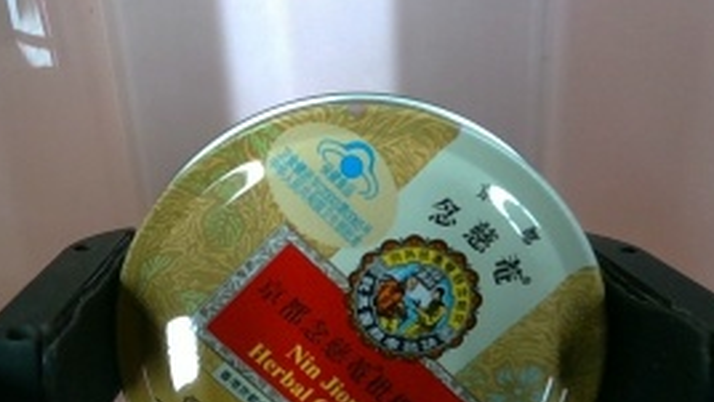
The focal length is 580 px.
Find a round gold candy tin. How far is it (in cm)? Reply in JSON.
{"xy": [363, 307], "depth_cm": 7.5}
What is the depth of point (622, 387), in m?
0.07
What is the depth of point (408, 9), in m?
0.19
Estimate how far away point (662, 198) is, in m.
0.21
